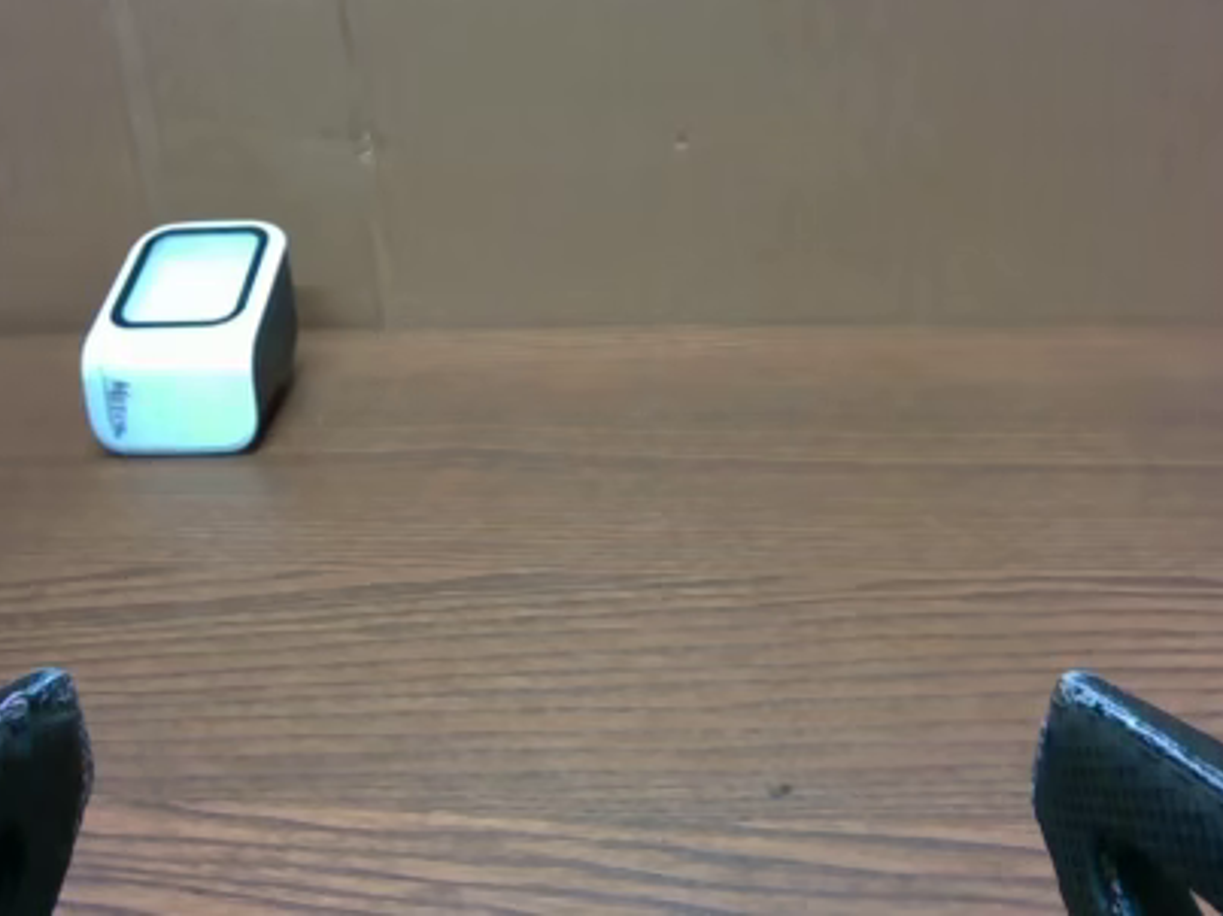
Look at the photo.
How wide is the scanner at [192, 341] where the fingers would close on it, in centimeters? Digits only. -> 11.0
